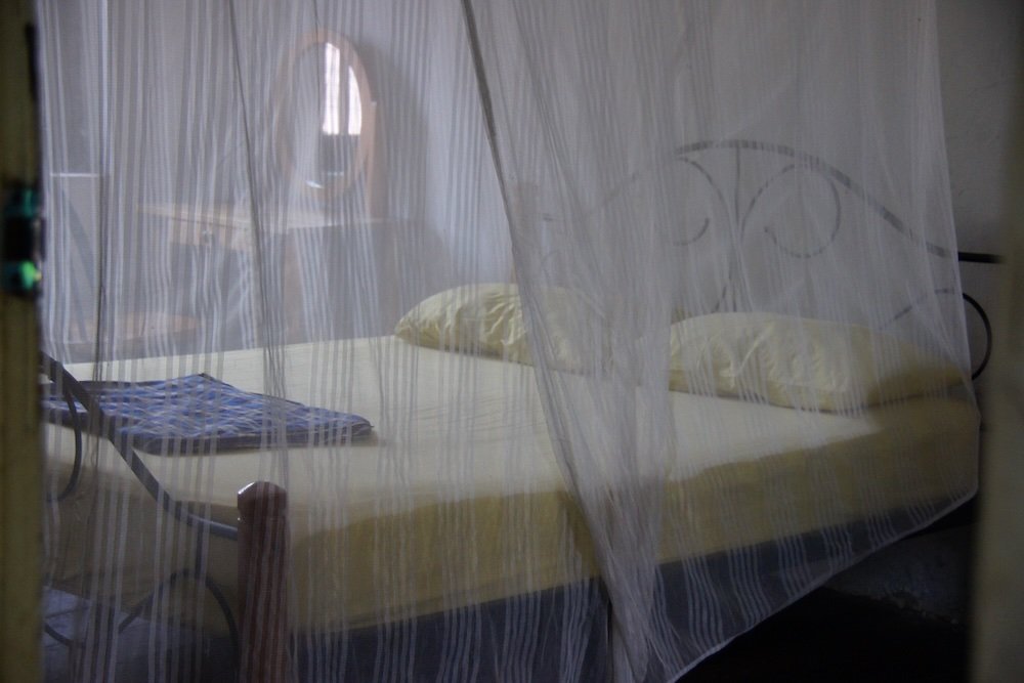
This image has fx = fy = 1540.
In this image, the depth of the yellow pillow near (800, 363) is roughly 359.5 cm.
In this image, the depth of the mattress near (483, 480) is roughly 289.8 cm.
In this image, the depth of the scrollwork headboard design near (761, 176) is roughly 355.9 cm.
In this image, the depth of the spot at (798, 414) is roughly 358.0 cm.
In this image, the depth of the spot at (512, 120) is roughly 284.2 cm.
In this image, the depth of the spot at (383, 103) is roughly 269.1 cm.
